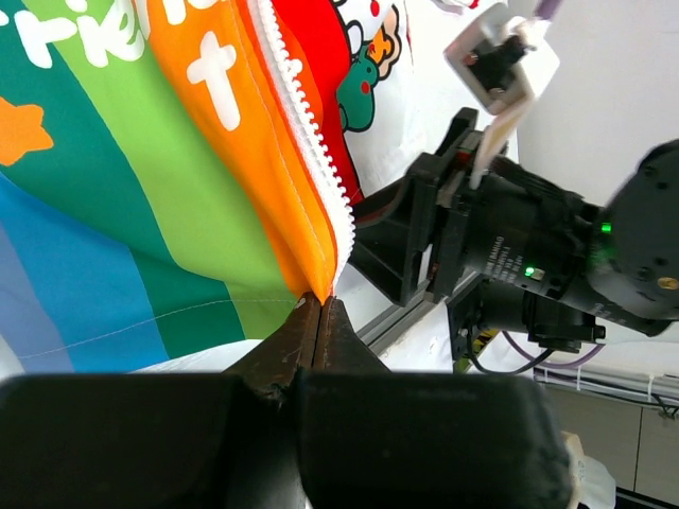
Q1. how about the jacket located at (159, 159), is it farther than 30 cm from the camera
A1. no

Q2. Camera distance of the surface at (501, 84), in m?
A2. ~0.185 m

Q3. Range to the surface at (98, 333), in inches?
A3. ~7.3 in

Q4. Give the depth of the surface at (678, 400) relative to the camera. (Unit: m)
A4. ~0.667 m

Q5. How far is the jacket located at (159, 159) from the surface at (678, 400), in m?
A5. ~0.843 m

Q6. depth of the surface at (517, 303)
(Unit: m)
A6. ~0.503 m

